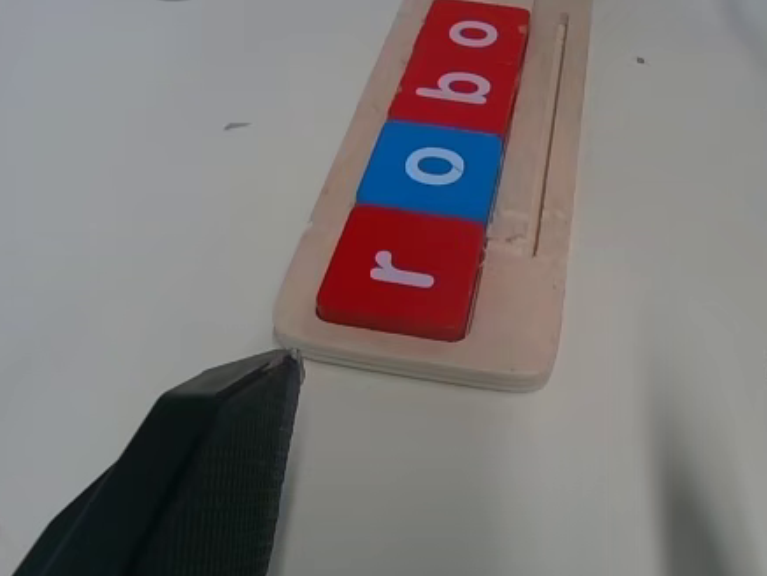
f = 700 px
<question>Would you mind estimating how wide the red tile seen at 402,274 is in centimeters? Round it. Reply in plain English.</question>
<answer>Edge to edge, the red tile seen at 402,274 spans 3cm.</answer>
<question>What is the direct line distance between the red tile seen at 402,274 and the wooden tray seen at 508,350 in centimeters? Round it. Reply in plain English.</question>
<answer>Going straight from the red tile seen at 402,274 to the wooden tray seen at 508,350 covers 3cm.</answer>
